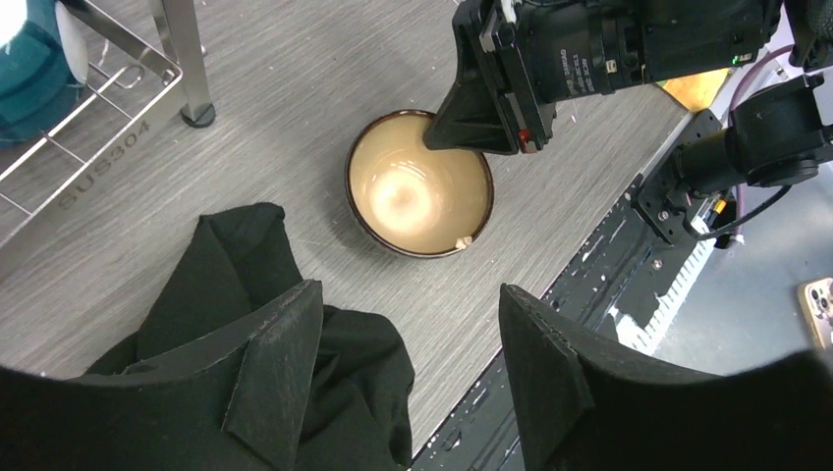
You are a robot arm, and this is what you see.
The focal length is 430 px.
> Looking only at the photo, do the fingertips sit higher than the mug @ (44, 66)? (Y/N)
N
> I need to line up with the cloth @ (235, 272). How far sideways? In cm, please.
10.6 centimetres left
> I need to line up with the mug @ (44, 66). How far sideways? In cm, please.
18.5 centimetres left
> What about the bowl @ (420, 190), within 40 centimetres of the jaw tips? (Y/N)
Y
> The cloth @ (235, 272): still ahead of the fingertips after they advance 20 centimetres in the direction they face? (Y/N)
N
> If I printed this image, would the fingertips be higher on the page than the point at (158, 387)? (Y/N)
Y
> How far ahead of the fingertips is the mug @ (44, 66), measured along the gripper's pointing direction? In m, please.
About 0.120 metres
